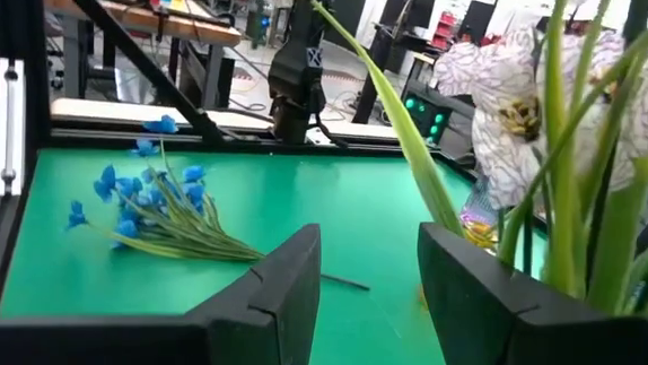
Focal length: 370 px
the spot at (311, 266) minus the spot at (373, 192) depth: -53 cm
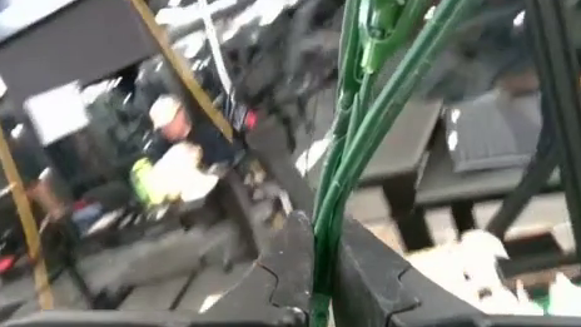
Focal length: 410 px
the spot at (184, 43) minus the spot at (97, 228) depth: 103 cm
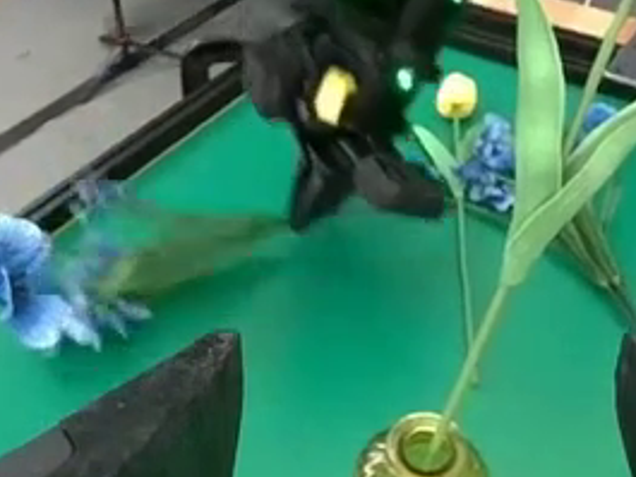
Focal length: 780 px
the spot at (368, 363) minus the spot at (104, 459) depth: 41 cm
